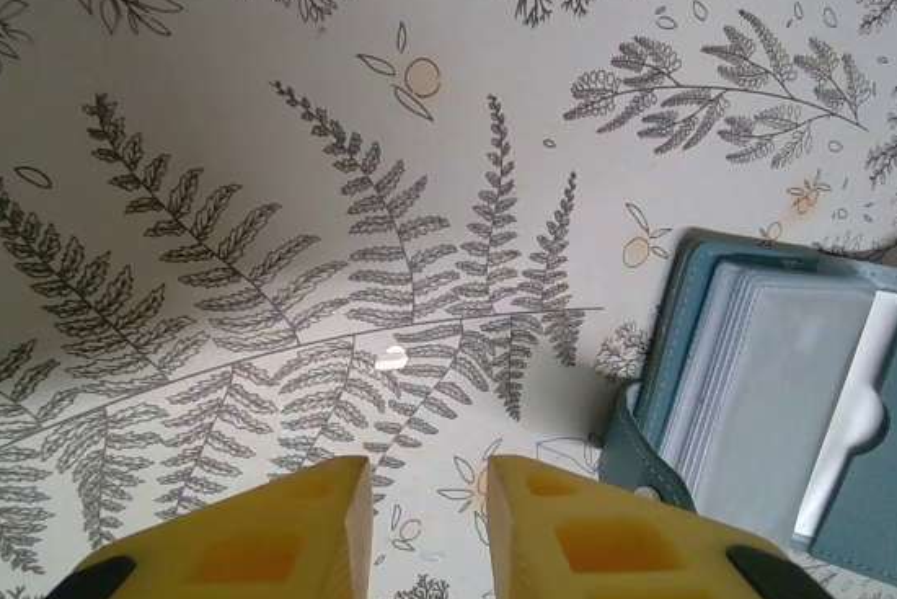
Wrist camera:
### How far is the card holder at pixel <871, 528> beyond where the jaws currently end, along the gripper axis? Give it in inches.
3.2 inches

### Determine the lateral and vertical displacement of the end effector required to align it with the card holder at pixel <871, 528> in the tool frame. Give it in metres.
0.150 metres right, then 0.104 metres down

